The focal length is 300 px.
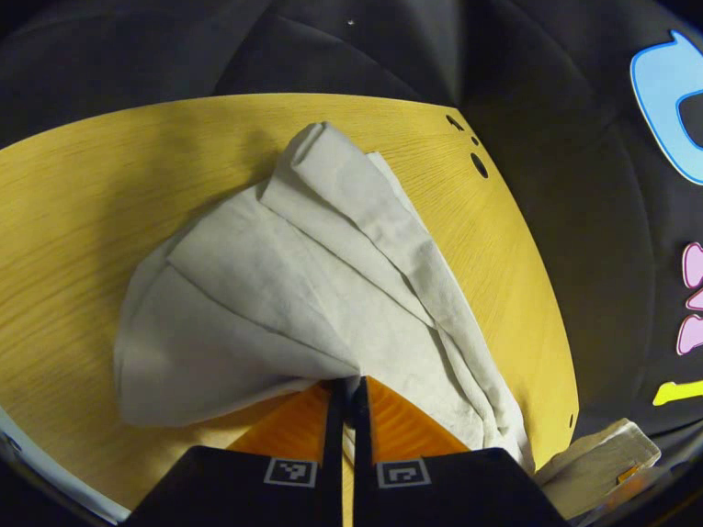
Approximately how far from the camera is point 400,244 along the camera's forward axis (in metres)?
0.201

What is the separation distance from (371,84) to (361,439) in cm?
65.6

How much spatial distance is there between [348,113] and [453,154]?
0.741 ft

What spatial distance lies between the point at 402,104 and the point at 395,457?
0.417 m

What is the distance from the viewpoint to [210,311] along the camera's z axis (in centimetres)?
11.3

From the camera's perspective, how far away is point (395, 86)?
0.523 meters

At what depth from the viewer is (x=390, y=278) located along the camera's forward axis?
0.620 feet

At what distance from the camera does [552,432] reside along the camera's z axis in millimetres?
426

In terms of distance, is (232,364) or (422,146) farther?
(422,146)

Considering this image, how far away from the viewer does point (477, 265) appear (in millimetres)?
312

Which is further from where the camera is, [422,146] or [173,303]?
[422,146]

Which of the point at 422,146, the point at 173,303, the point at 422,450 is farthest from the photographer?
the point at 422,146

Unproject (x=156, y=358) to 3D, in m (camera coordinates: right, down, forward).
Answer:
(-0.076, 0.043, 0.092)

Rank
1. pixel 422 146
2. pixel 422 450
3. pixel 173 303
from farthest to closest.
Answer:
pixel 422 146, pixel 173 303, pixel 422 450

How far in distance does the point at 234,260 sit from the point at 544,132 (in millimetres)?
605

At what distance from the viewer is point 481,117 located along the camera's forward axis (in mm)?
533

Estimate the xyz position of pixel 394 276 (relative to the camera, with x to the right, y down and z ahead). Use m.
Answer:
(0.029, 0.010, 0.193)

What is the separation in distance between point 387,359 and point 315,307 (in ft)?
0.202

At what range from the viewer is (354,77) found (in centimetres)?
49.3

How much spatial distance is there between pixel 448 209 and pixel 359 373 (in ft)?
0.757

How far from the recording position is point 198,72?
13.15 inches

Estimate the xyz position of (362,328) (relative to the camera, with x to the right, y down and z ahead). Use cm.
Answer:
(0.6, 4.2, 16.5)

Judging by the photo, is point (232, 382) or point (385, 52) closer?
point (232, 382)
